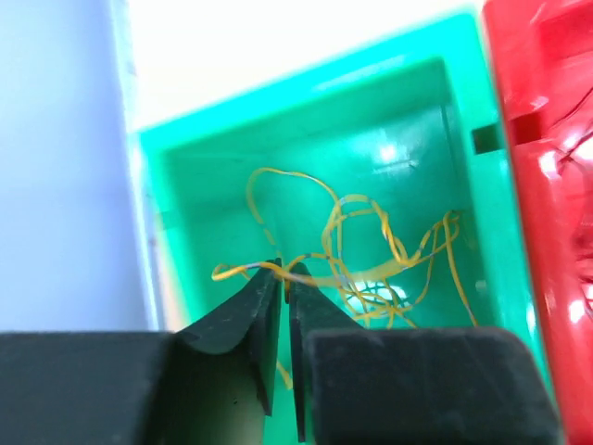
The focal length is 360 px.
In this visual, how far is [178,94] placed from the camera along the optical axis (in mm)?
220

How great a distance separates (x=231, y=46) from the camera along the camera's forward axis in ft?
0.663

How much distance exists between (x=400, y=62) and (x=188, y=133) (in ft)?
0.251

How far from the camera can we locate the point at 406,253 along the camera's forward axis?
18.4cm

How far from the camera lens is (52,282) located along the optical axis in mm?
221

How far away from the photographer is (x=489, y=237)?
0.101m

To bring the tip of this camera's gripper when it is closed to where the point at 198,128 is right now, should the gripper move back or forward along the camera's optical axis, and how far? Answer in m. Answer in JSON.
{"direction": "back", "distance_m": 0.019}

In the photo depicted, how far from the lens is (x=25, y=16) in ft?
0.680

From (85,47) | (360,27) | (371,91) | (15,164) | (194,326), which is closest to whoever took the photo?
(194,326)

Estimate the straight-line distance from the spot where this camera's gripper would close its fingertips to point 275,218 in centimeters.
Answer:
5.9

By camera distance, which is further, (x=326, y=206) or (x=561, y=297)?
(x=326, y=206)

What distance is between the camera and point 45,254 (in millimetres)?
217

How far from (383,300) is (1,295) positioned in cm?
20.6

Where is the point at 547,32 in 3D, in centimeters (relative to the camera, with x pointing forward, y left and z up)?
(9.2, -6.4, 5.0)

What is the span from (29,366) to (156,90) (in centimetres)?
22.4

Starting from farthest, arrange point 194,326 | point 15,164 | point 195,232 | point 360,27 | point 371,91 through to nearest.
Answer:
point 15,164 > point 360,27 > point 195,232 > point 371,91 > point 194,326

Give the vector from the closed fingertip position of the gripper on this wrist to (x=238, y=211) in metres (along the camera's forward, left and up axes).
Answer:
(0.026, 0.023, 0.024)

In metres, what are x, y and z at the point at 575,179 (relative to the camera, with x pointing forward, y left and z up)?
(0.152, -0.117, 0.020)

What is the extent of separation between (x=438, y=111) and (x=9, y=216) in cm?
23.3

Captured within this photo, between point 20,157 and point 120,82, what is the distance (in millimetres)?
84

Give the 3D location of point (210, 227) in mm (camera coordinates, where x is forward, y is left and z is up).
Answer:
(155, 38, 0)

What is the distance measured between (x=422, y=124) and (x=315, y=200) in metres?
0.066

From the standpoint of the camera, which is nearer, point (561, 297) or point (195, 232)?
point (561, 297)

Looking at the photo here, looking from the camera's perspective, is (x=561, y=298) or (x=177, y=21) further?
(x=177, y=21)

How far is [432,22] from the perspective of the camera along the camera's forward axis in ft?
0.323

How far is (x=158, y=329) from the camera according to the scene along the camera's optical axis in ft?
0.263

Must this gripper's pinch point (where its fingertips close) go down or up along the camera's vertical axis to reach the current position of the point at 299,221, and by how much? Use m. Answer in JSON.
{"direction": "up", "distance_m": 0.020}
